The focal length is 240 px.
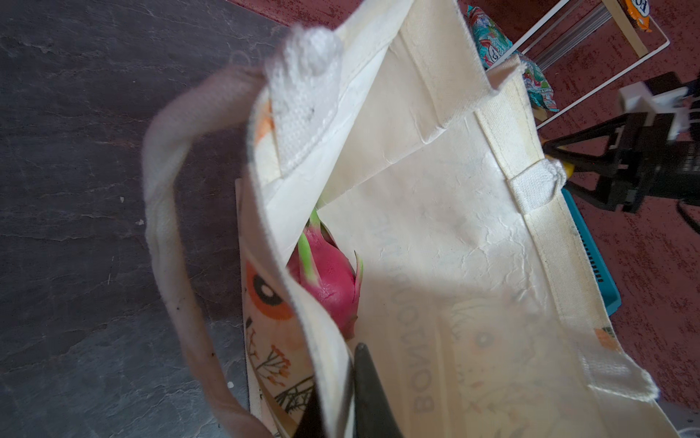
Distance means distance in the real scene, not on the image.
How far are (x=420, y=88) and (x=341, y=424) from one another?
0.156m

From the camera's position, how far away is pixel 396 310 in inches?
11.76

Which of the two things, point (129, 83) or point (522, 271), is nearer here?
point (522, 271)

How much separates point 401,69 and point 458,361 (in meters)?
0.258

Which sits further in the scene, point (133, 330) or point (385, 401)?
point (133, 330)

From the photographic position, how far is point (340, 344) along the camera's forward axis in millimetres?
72

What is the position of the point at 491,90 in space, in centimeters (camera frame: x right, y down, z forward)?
(7.4, -6.1, 12.6)

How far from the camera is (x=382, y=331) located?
0.972 ft

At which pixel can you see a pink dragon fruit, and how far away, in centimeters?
(329, 280), 23.6 centimeters

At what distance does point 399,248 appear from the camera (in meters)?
0.302

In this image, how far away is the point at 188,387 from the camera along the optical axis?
0.758 ft

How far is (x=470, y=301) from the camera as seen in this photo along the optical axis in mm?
266

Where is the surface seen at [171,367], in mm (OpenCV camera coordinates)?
(-164, 131, 230)

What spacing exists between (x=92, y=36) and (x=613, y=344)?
0.605 meters

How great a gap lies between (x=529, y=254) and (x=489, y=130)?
0.119 metres

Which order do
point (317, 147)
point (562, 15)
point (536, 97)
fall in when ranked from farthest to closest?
point (562, 15) → point (536, 97) → point (317, 147)

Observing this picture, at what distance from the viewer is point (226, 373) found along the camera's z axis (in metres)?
0.248

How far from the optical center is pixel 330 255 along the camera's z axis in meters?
0.253
